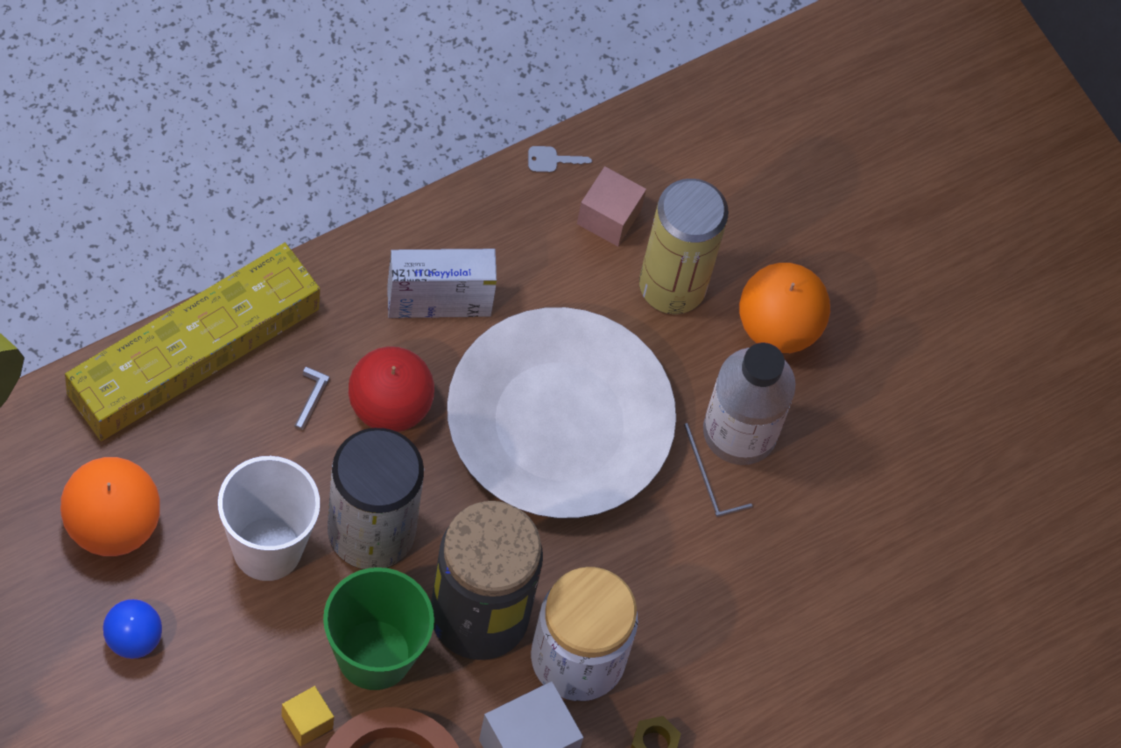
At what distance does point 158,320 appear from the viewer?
8.677 ft

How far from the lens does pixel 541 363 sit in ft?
8.85

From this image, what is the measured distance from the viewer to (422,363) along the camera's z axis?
2639 millimetres

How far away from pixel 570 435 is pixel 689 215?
196 millimetres

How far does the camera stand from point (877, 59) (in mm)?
2838

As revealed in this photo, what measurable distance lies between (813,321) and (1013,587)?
9.90 inches

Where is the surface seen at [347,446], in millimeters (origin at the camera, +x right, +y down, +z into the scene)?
(-153, 52, 2527)

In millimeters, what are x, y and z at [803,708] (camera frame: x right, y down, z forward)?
(179, 247, 2606)

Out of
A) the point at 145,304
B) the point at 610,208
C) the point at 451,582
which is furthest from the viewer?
the point at 145,304

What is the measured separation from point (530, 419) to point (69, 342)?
84.8 centimetres

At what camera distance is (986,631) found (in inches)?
104.09

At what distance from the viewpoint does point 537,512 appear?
8.614ft

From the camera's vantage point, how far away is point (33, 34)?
3.53 metres

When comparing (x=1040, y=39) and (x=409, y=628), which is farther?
(x=1040, y=39)

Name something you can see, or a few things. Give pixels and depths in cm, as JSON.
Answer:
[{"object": "hex key", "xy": [706, 480], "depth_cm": 267.0}, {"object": "box", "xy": [441, 283], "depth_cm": 265.4}]

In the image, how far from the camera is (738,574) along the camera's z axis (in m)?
2.65

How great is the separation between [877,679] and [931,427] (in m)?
0.21

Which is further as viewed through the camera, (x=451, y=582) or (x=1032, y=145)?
(x=1032, y=145)
